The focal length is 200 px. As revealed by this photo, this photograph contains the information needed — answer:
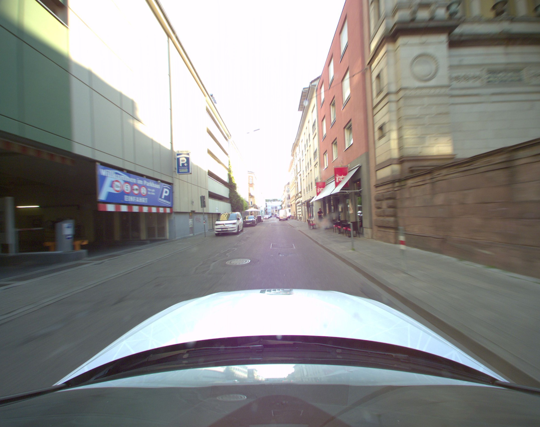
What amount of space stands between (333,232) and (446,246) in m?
8.01

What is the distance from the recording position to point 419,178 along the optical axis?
6523 millimetres

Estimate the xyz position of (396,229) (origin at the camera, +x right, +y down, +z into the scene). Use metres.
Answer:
(4.78, 0.65, 7.85)

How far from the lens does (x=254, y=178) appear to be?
7606 cm

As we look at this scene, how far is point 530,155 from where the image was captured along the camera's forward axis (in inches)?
145

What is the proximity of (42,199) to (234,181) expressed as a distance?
71.5ft

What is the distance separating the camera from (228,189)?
31698mm

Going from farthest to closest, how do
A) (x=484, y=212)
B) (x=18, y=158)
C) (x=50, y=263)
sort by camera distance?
(x=18, y=158) > (x=50, y=263) > (x=484, y=212)

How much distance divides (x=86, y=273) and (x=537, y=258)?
10.7 meters

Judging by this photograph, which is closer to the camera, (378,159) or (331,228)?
(378,159)

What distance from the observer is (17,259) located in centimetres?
758

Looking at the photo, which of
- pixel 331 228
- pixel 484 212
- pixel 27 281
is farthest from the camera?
pixel 331 228

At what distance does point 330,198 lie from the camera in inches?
664

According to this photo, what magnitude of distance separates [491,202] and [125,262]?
11.0m

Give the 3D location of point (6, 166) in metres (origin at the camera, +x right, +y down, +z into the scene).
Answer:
(-12.35, -2.10, 9.35)

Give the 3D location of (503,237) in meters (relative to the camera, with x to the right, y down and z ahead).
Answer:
(4.77, 0.51, 4.20)

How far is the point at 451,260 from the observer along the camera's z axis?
5.01 meters

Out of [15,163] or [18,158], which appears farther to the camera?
[15,163]

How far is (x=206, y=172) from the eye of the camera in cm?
2153

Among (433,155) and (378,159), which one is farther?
(378,159)

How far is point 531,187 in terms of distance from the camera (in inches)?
145

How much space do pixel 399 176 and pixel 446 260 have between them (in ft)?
12.6

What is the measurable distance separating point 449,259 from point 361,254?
2.17 metres
